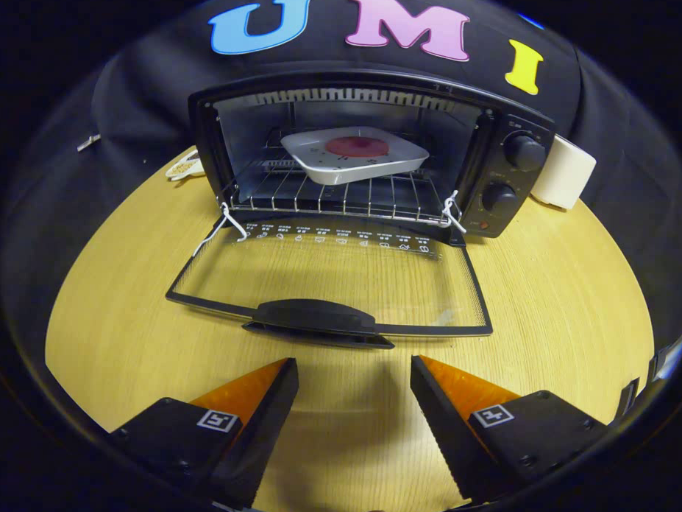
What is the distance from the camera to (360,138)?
0.288 m

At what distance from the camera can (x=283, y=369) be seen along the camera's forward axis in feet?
0.412

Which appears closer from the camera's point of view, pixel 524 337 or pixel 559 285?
pixel 524 337

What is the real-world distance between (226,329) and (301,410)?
0.335 feet

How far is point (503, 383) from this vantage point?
143 millimetres

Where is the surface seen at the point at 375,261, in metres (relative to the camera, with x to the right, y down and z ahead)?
(0.034, 0.007, 0.239)

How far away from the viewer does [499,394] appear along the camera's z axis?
7.4 centimetres

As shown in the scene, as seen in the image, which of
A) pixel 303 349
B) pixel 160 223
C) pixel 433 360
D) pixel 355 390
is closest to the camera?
pixel 433 360

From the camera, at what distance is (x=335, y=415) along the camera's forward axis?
0.454ft

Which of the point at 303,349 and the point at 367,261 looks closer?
the point at 303,349

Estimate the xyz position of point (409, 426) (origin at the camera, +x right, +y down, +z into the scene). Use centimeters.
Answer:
(4.8, 14.3, 12.8)

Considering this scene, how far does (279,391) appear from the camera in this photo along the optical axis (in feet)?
0.333

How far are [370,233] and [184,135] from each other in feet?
2.383

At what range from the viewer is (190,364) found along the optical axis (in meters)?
0.161

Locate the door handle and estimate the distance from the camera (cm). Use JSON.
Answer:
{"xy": [313, 317], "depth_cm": 15.2}

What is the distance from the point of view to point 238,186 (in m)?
0.244

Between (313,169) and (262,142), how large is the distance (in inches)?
5.16

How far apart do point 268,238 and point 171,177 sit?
35.6 cm
